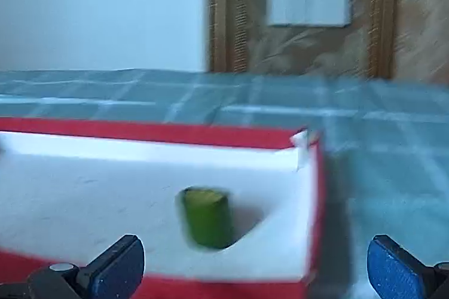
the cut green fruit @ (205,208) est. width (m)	0.027
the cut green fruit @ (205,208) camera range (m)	0.256
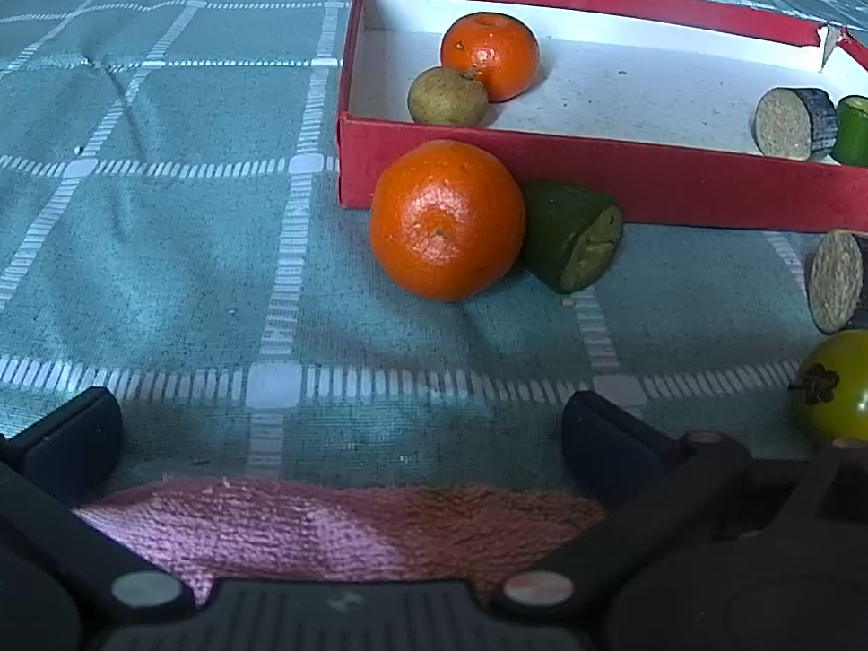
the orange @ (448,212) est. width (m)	0.041
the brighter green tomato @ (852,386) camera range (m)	0.123
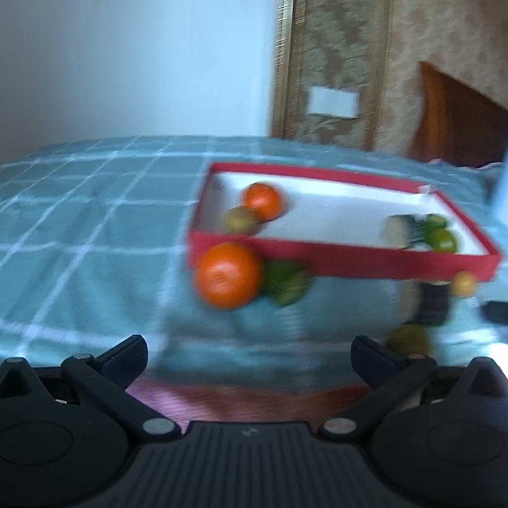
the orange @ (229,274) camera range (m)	0.190
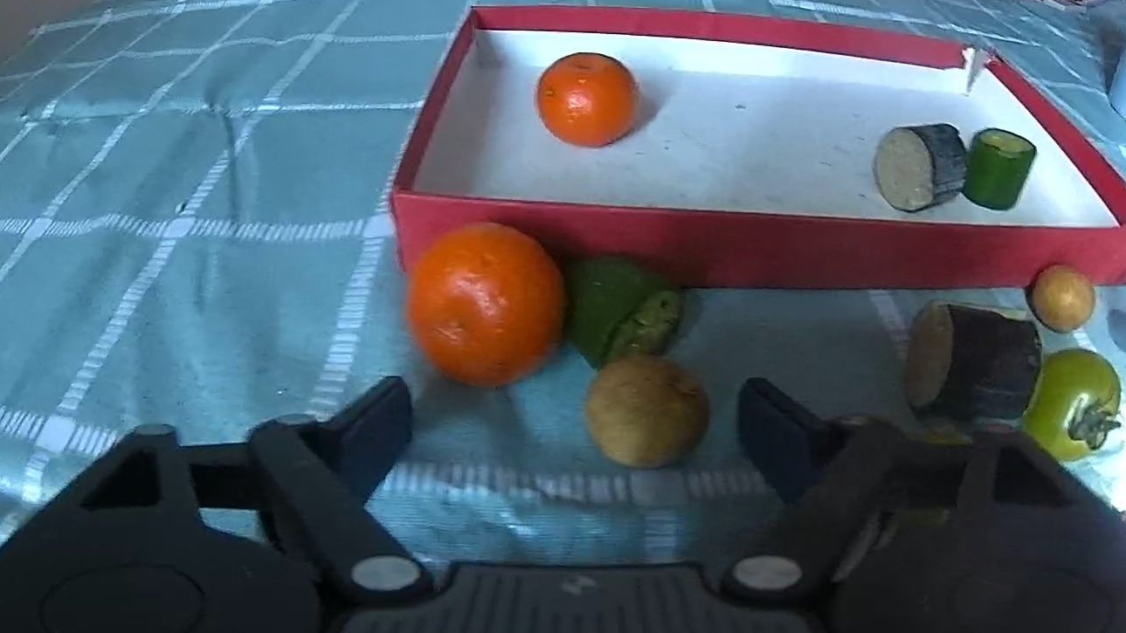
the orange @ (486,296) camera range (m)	0.159
